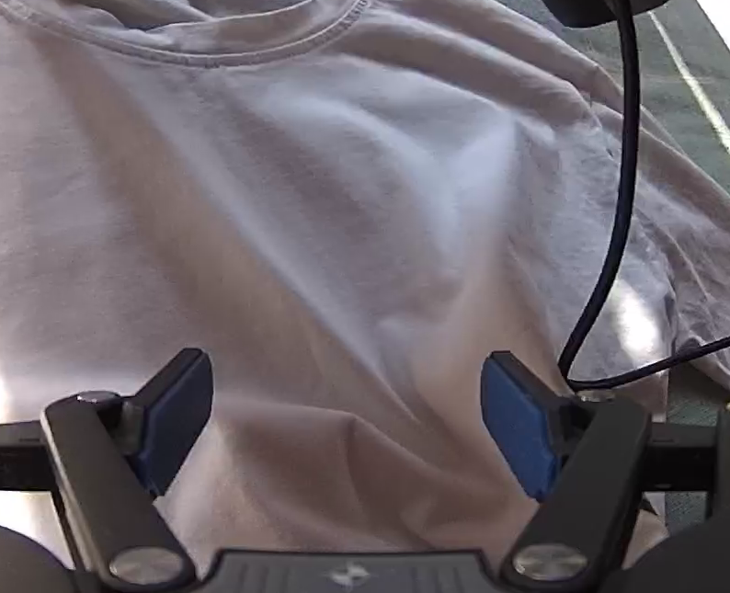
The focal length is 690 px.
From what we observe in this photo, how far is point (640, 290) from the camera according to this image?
1.051 feet

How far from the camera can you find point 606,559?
0.219 feet

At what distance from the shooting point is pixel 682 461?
95 millimetres

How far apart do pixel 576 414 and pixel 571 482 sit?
0.089ft

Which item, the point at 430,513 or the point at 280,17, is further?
the point at 280,17

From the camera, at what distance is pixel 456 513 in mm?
232

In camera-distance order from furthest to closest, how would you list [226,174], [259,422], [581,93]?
[581,93]
[226,174]
[259,422]

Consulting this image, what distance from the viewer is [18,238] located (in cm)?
20.1

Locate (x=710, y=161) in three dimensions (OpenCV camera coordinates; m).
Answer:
(0.233, -0.084, 0.416)

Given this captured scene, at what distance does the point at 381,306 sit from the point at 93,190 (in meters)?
0.110

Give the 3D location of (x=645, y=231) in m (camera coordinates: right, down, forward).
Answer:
(0.149, -0.031, 0.343)

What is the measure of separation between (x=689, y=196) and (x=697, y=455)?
0.330 meters

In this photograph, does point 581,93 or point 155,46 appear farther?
point 581,93

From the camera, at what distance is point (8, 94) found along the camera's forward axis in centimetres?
21.5

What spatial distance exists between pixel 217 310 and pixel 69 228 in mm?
56

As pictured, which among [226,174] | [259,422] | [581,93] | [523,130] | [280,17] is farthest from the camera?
[581,93]

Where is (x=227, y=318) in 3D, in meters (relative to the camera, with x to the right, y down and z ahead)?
(-0.045, 0.008, 0.224)

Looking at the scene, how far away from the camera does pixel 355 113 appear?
28.1 cm

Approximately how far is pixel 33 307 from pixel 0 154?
0.056 m

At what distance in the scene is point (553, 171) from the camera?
32.5cm

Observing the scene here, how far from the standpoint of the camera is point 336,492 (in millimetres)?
218

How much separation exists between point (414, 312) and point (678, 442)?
16.6cm

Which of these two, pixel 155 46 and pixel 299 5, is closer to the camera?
pixel 155 46
